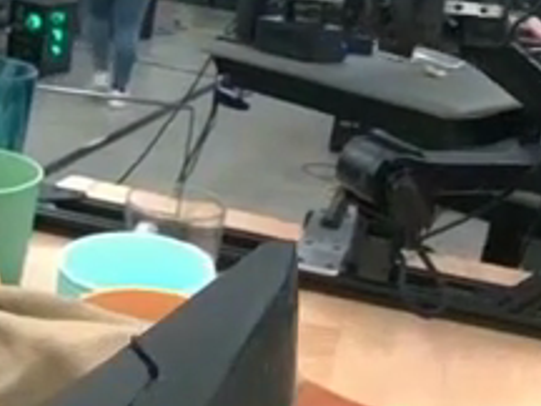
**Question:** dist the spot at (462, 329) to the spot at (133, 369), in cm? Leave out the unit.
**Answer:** 71.7

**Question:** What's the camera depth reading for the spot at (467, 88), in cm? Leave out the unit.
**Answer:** 123.5

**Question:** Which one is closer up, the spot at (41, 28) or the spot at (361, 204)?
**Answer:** spot at (361, 204)

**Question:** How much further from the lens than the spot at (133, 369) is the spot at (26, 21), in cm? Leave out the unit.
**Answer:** 393.0

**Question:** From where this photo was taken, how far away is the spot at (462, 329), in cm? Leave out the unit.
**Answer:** 75.6

